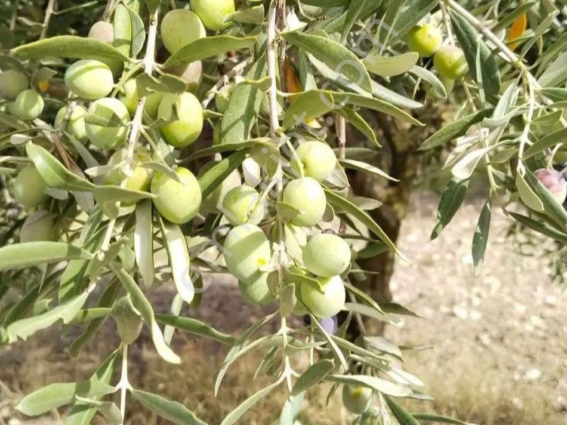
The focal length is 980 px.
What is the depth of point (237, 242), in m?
0.421
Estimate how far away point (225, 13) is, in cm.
44.0
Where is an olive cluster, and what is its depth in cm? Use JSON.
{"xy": [117, 113], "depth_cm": 40.2}
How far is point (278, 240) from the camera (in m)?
0.447
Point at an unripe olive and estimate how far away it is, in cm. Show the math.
Position in the image: (176, 196)
Endpoints: (166, 173), (188, 221)
Size in the image = √((188 − 166)² + (221 − 173)²) = 53 px
Real size ≈ 2.1 cm
Distance from the camera = focal length × real size / size in the image = 980 × 2.1 / 53 = 38.8 cm
